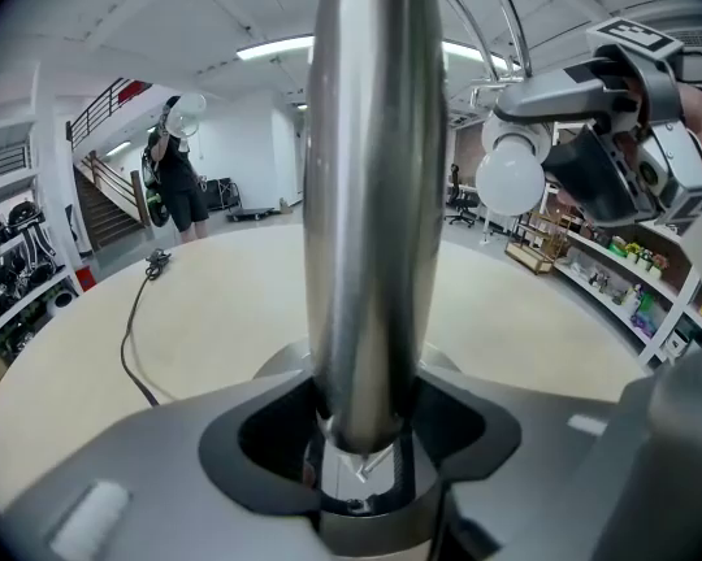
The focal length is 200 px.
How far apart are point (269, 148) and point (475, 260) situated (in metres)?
4.631

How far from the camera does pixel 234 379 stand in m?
0.133

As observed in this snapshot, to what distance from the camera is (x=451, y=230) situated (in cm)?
329.2

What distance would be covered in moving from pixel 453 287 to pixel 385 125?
253 millimetres

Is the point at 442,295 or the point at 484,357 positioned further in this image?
the point at 442,295

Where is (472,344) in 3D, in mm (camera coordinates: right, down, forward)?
(113, 61, 159)

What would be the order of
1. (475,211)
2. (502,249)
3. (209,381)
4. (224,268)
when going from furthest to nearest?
(475,211), (502,249), (224,268), (209,381)

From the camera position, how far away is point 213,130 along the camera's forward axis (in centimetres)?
314.1

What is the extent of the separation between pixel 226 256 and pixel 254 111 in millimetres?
4734

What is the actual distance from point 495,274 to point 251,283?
1.266 ft

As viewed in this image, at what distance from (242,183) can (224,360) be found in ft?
16.128

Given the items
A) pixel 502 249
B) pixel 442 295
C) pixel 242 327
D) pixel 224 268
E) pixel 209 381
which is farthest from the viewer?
pixel 502 249

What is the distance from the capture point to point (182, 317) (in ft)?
0.633

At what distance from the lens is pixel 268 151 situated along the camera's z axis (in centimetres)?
352.9

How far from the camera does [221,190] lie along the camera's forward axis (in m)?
3.574

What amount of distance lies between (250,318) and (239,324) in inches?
0.49

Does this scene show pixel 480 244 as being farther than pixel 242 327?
Yes

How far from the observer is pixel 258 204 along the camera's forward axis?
161.96 inches

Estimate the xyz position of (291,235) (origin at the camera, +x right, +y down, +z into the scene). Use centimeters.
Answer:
(-14.5, -10.9, 46.2)

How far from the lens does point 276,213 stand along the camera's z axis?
4320 mm

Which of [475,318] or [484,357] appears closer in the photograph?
[484,357]

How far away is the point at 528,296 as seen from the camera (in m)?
0.218

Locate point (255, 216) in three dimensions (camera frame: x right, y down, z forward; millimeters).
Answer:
(-2034, -1355, 3819)
